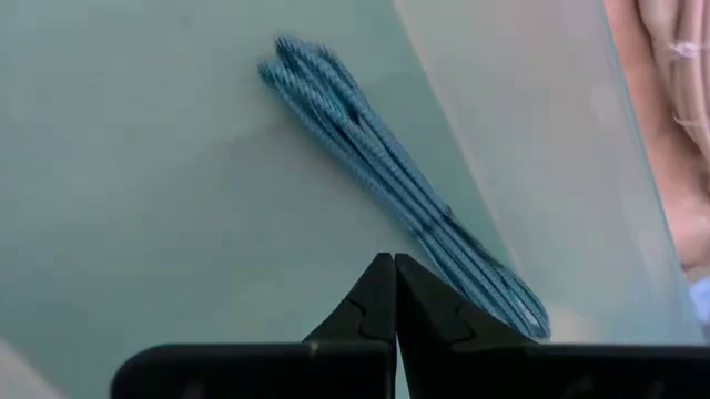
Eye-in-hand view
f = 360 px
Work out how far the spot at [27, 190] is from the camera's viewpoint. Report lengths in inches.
That's 4.0 in.
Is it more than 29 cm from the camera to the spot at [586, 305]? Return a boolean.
false
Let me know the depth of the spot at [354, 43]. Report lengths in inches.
Roughly 5.2 in from the viewpoint.
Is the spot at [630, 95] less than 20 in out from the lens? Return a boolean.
true
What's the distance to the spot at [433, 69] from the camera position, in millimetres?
I'd say 145 mm.
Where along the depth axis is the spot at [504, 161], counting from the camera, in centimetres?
Roughly 16.3 cm from the viewpoint.
